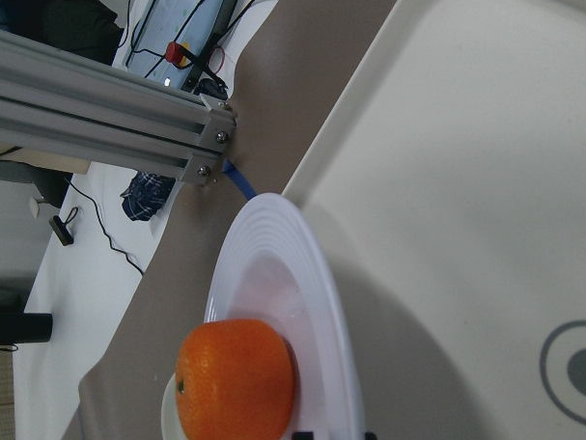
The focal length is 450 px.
### Is pixel (551, 115) further away from the camera than pixel (421, 341)? Reply YES or NO.
NO

### What's the range from the camera to pixel (319, 344)? Tell me briefly.
14.5 cm.

### What's the range from the camera to pixel (281, 172)? Answer in a sentence.
I'd say 30.4 cm.

### distance from camera to pixel (55, 375)? Tell me briefly.
Roughly 101.0 cm.

### How far does the camera sit from pixel (378, 40)? Tell me briefly.
Looks like 23.7 cm.

### Tell me the distance from the viewpoint to pixel (234, 263). Tell me briefly.
25.3 cm.

### What's the spatial distance between pixel (378, 40) and pixel (551, 115)? Tell me briefly.
roughly 10.0 cm

### distance from pixel (234, 263) to pixel (421, 341)? Tell me briefly.
10.9 cm

